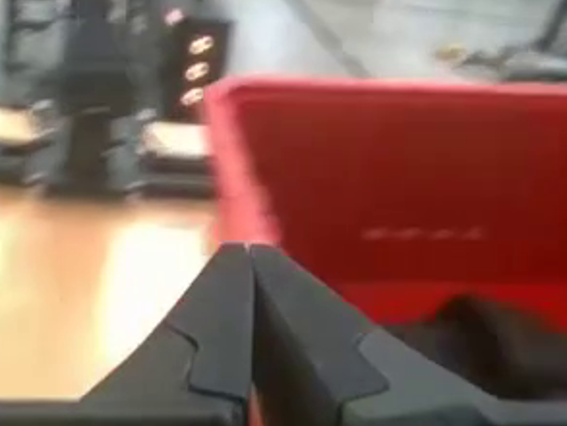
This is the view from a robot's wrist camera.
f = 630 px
Q1. How far is point (467, 347) from where the picture was taken?
1: 0.497m
2: 0.281m
A1. 1: 0.497m

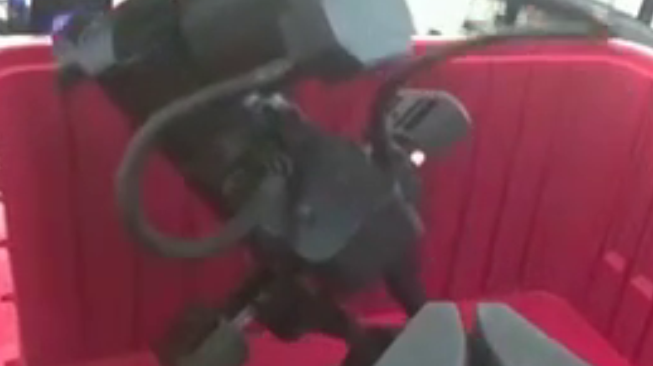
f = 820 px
Q2. How far is point (122, 236) from where the picture was taken?
1: 0.819m
2: 0.488m
A2. 2: 0.488m

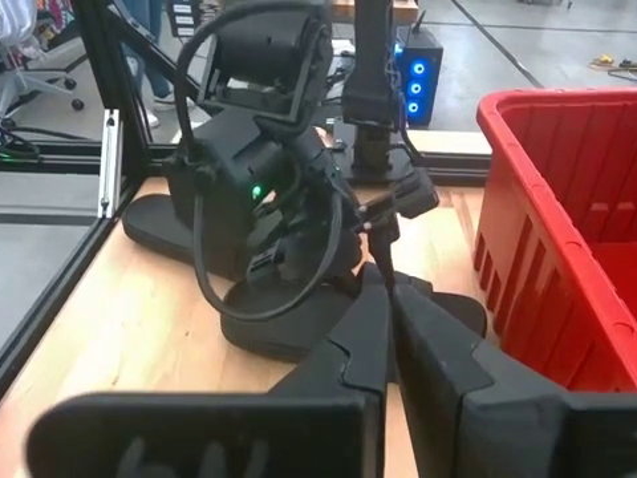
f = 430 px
Q3. How far is point (125, 359) from where the picture was taken?
1: 0.438m
2: 0.247m
3: 0.139m
4: 0.776m
A3. 1: 0.438m

